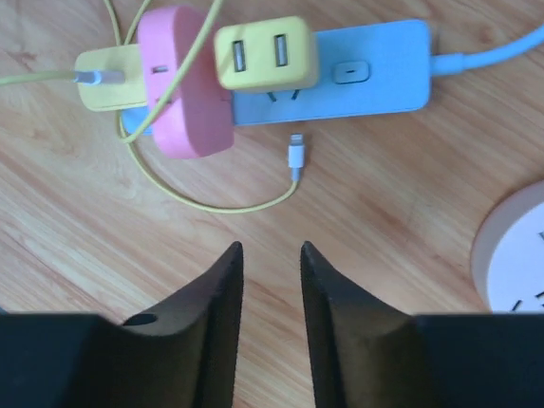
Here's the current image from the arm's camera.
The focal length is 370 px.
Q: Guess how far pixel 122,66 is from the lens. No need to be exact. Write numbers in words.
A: sixteen centimetres
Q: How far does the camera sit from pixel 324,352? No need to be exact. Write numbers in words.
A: eight centimetres
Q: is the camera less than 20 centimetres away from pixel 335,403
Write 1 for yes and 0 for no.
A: 1
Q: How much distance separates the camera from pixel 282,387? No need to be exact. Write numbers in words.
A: twenty-eight centimetres
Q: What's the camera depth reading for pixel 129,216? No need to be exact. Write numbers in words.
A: twenty-seven centimetres
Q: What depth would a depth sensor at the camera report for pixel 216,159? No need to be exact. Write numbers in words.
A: twenty-four centimetres
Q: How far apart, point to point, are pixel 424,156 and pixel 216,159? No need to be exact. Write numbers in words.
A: thirteen centimetres
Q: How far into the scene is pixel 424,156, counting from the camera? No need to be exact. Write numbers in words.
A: twenty-one centimetres
